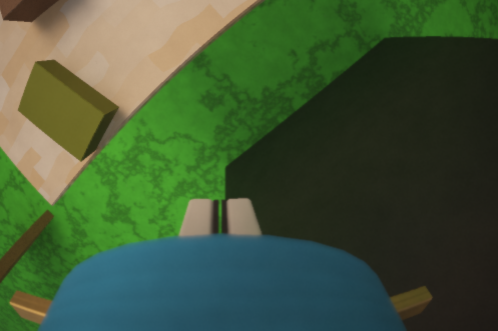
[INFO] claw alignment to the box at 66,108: Left: 13.2 cm, up: 2.3 cm.
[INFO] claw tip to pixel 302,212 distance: 43.2 cm.
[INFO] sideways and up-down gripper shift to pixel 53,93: Left: 14.5 cm, up: 3.7 cm.
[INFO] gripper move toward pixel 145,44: Left: 6.4 cm, up: 7.1 cm, forward: 14.2 cm.
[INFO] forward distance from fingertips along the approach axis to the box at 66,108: 10.9 cm.
